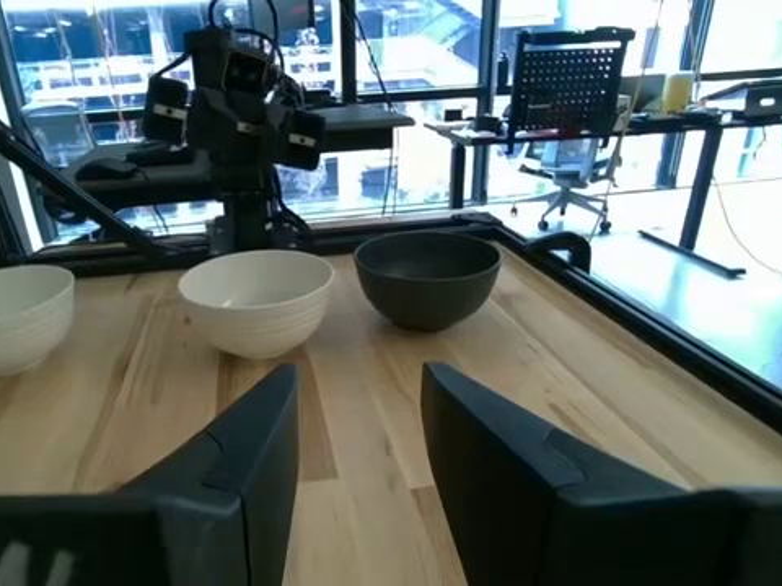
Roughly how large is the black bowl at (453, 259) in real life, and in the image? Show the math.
True size ~ 12.9 cm
Edge pixels: (360, 281), (494, 281)
Size in the image = 494 - 360 = 134 px
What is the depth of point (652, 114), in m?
2.516
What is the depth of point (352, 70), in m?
1.503
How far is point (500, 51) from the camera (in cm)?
345.8
